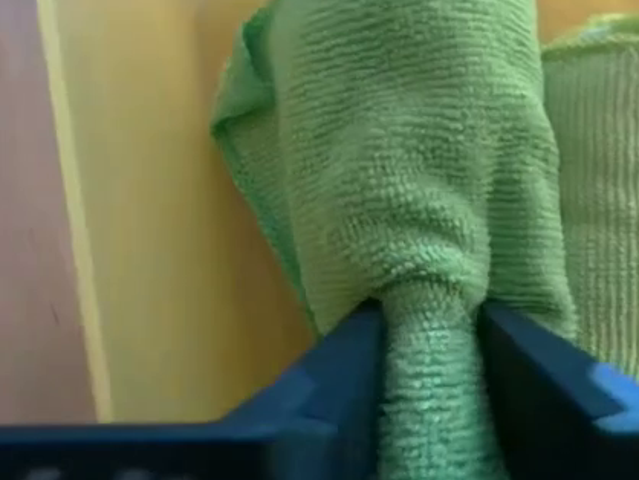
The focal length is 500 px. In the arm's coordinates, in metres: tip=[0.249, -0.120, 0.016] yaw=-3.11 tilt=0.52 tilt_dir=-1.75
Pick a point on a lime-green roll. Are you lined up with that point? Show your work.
Lime-green roll: at (428, 303)
Going straight down, the gripper lands at: (431, 319)
Gap right in the image ≈ -0.005 m
Gap up in the image ≈ 0.003 m
Image right, in the arm's axes = (cos(yaw), sin(yaw)) = (cos(-3.11), sin(-3.11)) = (-1.000, -0.032)
Image up, in the arm's axes = (-sin(yaw), cos(yaw)) = (0.032, -1.000)
Move = gap right × image right + gap up × image up = -0.005 × (-1.000, -0.032) + 0.003 × (0.032, -1.000) = (0.005, -0.003) m
Target = tip + move = (0.249, -0.120) + (0.005, -0.003) = (0.254, -0.123) m
Distance to move = √(0.005² + (-0.003)²) = 0.006 m
Lined up (within 0.02 m)? 0.006 < 0.02, so yes
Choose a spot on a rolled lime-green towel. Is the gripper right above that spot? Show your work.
Rolled lime-green towel: at (410, 159)
Going straight down, the gripper lands at: (431, 319)
Gap right in the image ≈ -0.007 m
Gap up in the image ≈ 0.031 m
Image right, in the arm's axes = (cos(yaw), sin(yaw)) = (cos(-3.11), sin(-3.11)) = (-1.000, -0.032)
Image up, in the arm's axes = (-sin(yaw), cos(yaw)) = (0.032, -1.000)
Move = gap right × image right + gap up × image up = -0.007 × (-1.000, -0.032) + 0.031 × (0.032, -1.000) = (0.008, -0.031) m
Target = tip + move = (0.249, -0.120) + (0.008, -0.031) = (0.257, -0.151) m
Distance to move = √(0.008² + (-0.031)²) = 0.032 m
Lined up (within 0.02 m)? 0.032 ≥ 0.02, so no
